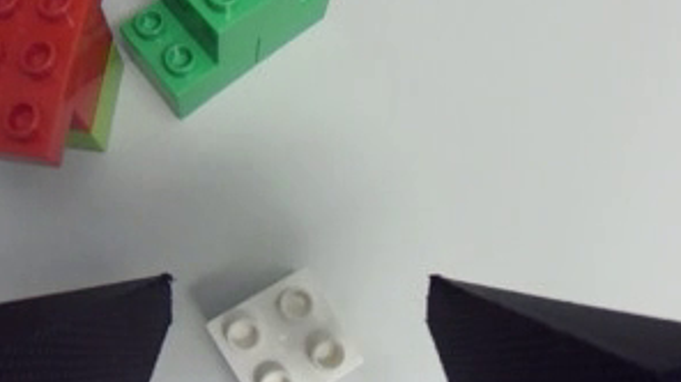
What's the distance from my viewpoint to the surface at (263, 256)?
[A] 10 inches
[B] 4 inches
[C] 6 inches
[C] 6 inches
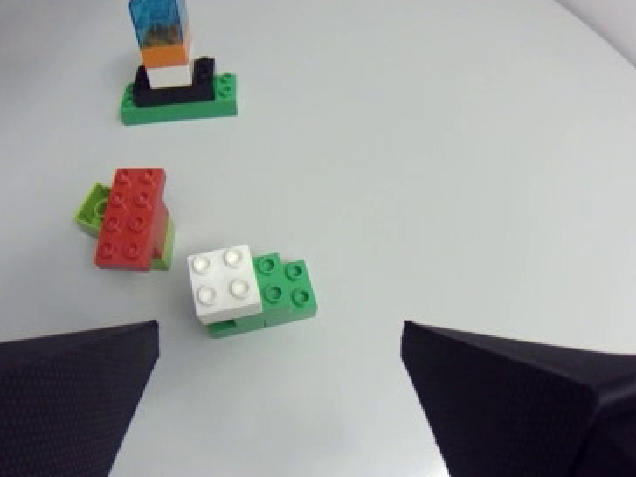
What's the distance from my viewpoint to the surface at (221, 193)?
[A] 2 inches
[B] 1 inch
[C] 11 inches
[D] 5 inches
[C] 11 inches
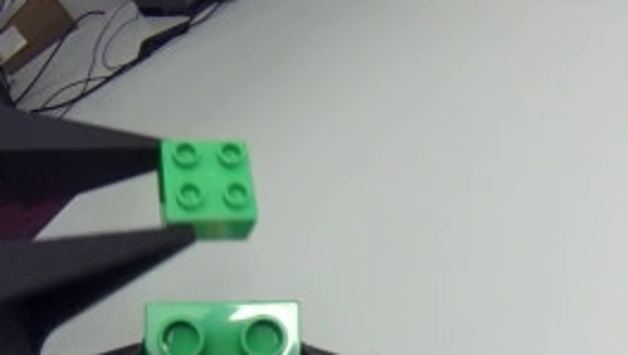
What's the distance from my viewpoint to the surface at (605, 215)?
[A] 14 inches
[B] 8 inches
[A] 14 inches
